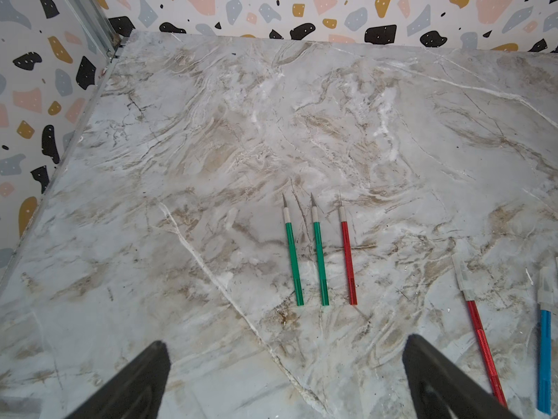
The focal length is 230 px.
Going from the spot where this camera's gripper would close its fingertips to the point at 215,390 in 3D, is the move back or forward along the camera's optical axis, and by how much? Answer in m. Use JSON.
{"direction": "forward", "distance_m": 0.139}

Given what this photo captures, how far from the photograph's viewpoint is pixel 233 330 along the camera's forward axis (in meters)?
0.254

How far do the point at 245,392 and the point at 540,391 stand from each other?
29.3 centimetres

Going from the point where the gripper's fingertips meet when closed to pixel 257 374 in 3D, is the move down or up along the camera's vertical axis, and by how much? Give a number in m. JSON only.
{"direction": "down", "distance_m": 0.105}

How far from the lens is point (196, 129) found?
0.369m

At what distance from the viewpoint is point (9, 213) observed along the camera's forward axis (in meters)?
0.338

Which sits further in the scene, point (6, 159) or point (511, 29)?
point (511, 29)

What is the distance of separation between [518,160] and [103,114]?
0.631 metres

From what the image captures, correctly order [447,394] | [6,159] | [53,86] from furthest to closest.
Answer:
[53,86] → [6,159] → [447,394]

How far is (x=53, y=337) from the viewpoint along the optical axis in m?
0.255

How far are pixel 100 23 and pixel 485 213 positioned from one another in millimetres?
698

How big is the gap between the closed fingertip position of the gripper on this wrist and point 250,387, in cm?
18.3

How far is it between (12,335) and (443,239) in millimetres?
509

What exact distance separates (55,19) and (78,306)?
43.1 cm

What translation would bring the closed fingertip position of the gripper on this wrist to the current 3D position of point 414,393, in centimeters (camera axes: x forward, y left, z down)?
(-1.0, -4.9, 1.0)

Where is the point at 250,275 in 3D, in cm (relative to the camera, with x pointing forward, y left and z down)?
(27.7, 3.4, 7.4)

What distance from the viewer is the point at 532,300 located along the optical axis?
26.0 cm

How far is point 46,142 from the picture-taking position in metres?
0.385

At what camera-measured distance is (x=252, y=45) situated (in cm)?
44.7

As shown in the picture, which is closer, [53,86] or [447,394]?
[447,394]

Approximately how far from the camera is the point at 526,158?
339 mm

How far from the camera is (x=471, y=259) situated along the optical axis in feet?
0.920

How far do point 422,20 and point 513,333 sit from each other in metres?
0.478

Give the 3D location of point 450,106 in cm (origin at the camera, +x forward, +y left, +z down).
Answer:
(38.1, -27.8, -15.5)

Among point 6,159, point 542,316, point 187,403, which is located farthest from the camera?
point 6,159

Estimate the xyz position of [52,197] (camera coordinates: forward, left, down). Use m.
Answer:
(0.325, 0.307, -0.015)

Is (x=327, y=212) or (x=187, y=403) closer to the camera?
(x=187, y=403)
